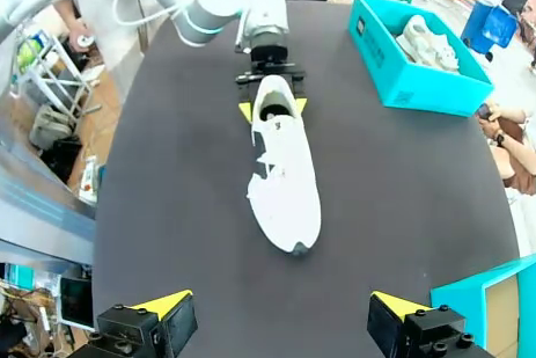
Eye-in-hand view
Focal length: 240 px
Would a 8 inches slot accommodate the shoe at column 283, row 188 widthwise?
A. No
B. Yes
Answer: B. Yes
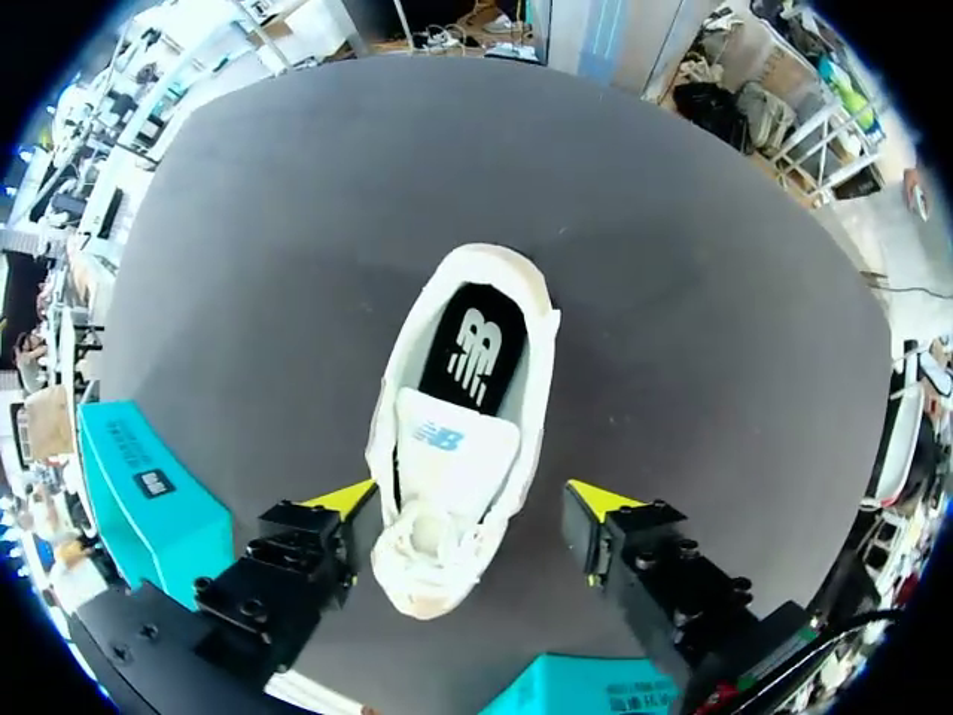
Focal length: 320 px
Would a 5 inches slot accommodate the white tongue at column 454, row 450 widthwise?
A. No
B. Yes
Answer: B. Yes
